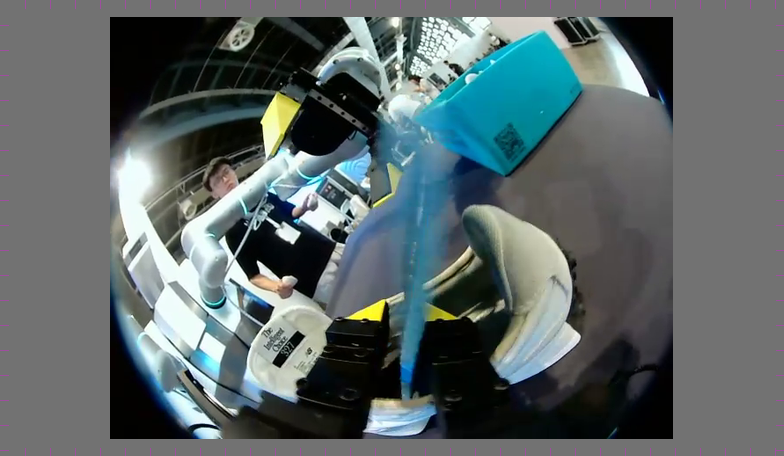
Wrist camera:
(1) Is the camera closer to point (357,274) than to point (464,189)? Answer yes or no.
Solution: No
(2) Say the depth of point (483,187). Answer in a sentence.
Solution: From the look of it, point (483,187) is 27.8cm from the camera.
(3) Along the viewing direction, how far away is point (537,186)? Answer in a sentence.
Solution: The distance from the camera to point (537,186) is 18.3cm.
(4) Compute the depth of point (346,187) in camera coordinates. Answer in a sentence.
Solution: In this image, the depth of point (346,187) is roughly 470.1cm.
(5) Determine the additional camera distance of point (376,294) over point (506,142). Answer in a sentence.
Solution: The front-to-back separation from point (506,142) back to point (376,294) is 15.2cm.
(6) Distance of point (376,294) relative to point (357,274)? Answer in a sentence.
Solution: The distance separating point (357,274) and point (376,294) is roughly 18.5cm.
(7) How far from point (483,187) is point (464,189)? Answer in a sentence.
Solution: Point (464,189) and point (483,187) are 5.2cm apart.
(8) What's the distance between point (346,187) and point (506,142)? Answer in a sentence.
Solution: A string stretched from point (346,187) to point (506,142) would measure 492.3cm.
